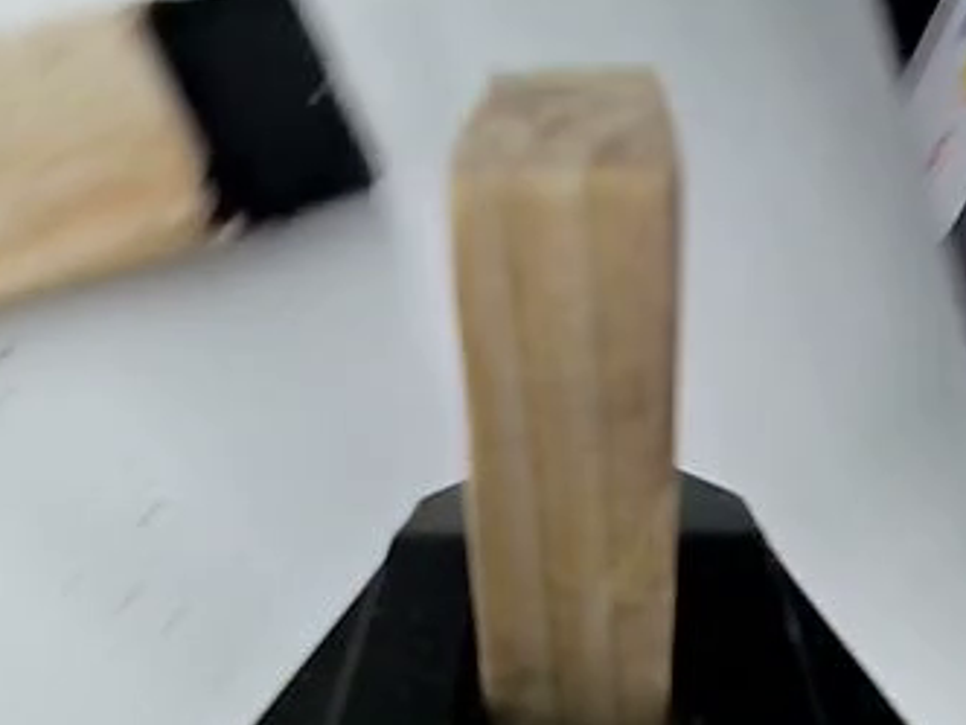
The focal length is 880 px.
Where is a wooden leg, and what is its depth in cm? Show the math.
Position in the image: (574, 414)
Edge pixels: (469, 554), (673, 554)
Size in pixels = 673 - 469 = 204 px
Real size ~ 1.3 cm
Depth = focal length * real size / size in pixels = 880 * 1.3 / 204 = 5.6 cm
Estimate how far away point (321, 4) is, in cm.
15.5
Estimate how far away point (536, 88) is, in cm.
6.0
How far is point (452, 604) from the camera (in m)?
0.067
